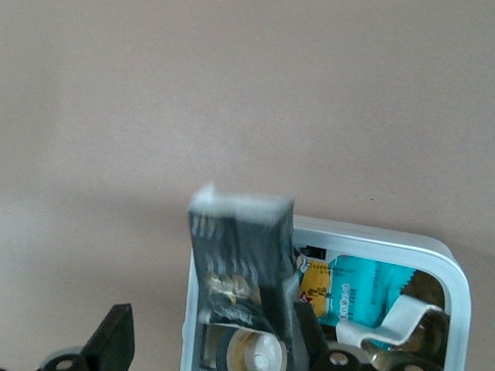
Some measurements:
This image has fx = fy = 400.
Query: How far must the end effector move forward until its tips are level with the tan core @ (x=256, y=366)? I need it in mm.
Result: 60 millimeters.
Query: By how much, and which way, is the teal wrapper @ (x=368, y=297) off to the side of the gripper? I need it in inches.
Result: Right: 3.2 inches.
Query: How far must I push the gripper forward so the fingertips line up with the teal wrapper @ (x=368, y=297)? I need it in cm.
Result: 4.2 centimeters.
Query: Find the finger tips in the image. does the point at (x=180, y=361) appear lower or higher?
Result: Lower.
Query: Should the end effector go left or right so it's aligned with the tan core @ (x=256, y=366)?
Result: Right.
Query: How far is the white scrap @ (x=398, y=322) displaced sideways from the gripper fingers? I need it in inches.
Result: Right: 3.6 inches.
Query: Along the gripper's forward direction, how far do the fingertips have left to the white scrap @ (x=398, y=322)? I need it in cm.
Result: 2.8 centimeters.
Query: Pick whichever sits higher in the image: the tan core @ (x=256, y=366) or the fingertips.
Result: The fingertips.
